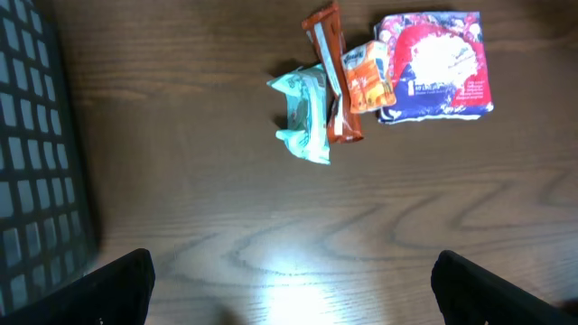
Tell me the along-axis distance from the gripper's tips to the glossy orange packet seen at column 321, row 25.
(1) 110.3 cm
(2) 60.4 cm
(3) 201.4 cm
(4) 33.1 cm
(4)
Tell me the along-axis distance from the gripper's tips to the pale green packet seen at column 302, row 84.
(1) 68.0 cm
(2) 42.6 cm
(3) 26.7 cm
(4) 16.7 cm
(3)
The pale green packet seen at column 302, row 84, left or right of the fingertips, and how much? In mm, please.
12 mm right
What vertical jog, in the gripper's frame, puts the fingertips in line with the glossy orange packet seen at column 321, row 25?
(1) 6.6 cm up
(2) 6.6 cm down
(1)
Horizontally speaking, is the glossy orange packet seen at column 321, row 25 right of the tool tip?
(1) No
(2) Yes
(2)
